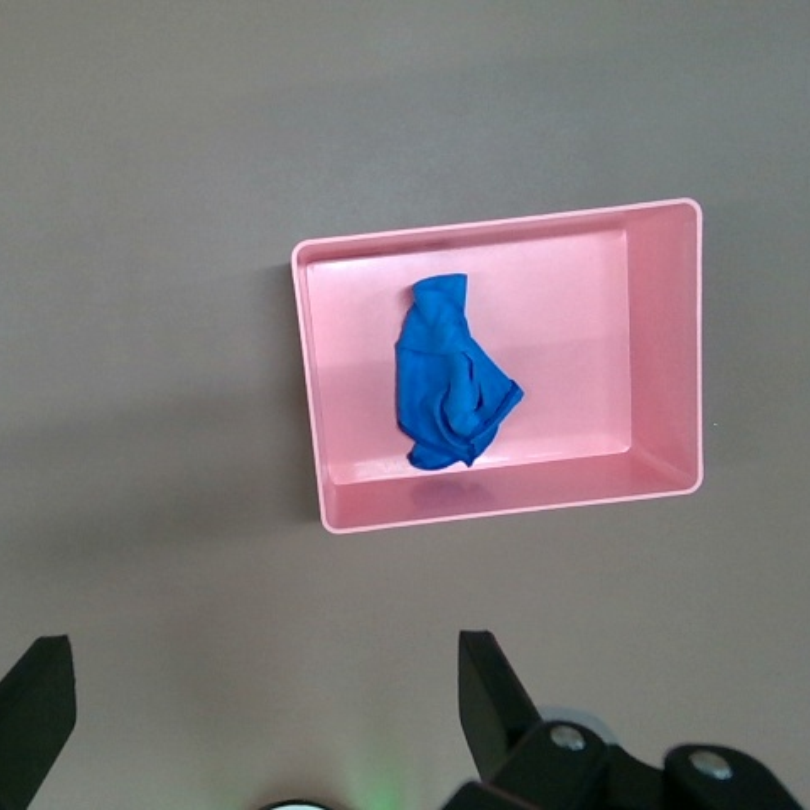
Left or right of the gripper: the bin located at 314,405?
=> right
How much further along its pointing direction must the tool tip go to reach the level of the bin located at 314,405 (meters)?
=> 0.404m
